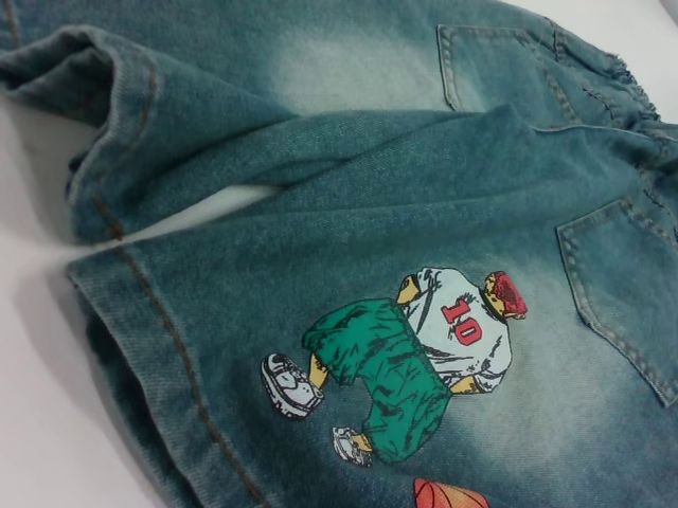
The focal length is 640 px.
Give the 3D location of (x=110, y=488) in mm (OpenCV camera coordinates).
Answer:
(-59, 62, 175)

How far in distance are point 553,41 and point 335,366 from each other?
1.254ft

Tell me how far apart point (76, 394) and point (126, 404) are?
14mm

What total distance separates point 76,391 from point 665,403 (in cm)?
30.8

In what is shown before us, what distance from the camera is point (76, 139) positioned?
22.1 centimetres

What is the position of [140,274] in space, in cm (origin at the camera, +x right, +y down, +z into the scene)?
(-5.9, 0.5, 19.9)

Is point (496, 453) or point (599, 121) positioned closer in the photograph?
point (496, 453)

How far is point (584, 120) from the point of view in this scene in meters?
0.472

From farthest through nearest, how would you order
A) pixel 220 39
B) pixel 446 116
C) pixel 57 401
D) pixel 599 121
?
1. pixel 599 121
2. pixel 446 116
3. pixel 220 39
4. pixel 57 401

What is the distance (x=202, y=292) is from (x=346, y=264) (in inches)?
2.74

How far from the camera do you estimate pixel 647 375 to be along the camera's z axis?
0.356 m

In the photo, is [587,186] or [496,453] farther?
[587,186]

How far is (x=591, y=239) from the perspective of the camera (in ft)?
1.306

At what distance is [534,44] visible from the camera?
48.4 centimetres

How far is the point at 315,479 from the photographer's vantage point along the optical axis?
0.209m

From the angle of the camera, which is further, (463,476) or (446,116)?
(446,116)

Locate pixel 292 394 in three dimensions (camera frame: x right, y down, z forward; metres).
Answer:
(-0.013, 0.046, 0.219)

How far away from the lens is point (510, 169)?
13.78 inches

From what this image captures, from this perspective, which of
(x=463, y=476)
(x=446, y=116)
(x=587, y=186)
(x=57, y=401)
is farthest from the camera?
(x=587, y=186)

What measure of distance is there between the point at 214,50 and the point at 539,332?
0.667ft

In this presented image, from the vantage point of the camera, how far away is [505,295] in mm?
318

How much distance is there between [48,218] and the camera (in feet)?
0.661

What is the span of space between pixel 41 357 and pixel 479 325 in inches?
7.40
